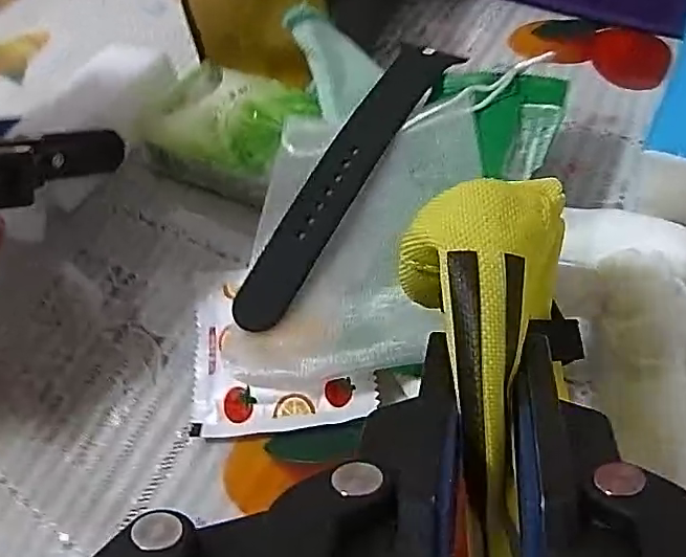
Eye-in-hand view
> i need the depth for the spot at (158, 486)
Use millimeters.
Looks like 195 millimeters.
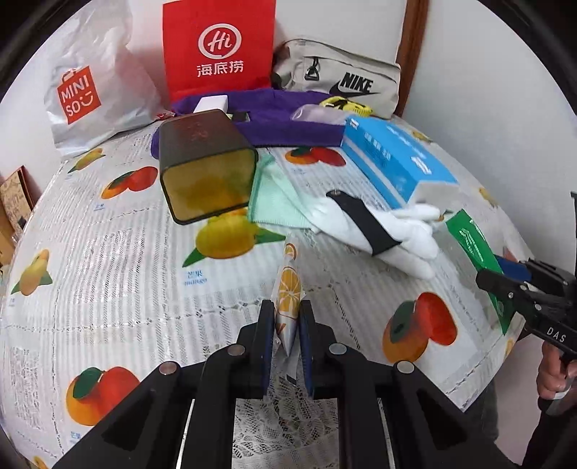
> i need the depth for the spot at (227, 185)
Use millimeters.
Looks like 179 millimeters.
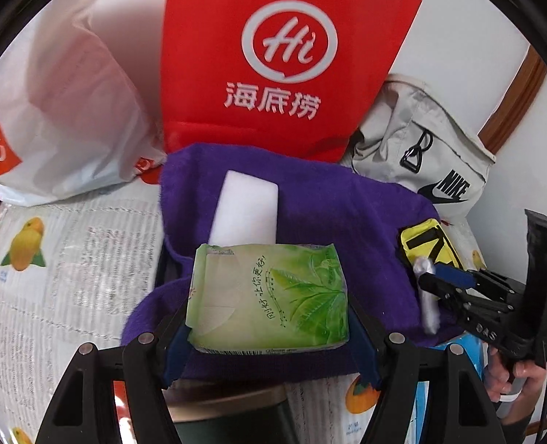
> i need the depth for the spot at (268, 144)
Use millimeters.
Looks like 247 millimeters.
